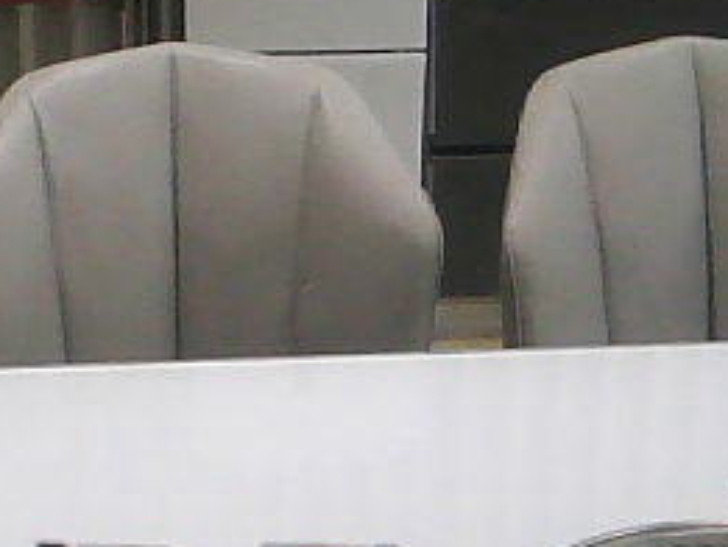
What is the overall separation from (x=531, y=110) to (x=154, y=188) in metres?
0.382

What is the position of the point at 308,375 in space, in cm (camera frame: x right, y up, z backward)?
(-3.6, -6.5, -87.6)

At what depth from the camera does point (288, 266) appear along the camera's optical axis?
1.354m

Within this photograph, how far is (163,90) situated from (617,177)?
18.12 inches

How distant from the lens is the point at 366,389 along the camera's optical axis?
853mm

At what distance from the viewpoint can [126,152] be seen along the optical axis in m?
1.354

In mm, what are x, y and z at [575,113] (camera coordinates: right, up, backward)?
(206, 157, -1384)

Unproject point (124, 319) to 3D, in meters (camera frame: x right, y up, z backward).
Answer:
(-0.239, -0.046, -1.348)

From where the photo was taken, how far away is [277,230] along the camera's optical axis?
1.357 metres

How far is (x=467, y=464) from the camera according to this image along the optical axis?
0.736 metres

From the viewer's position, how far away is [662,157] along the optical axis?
1.416 meters

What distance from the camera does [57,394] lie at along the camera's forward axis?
32.54 inches

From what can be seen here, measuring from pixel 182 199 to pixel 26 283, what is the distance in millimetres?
190

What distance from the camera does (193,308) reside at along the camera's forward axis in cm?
137.4

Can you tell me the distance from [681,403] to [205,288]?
0.639 metres

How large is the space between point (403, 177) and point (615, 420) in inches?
21.94

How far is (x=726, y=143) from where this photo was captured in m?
1.434
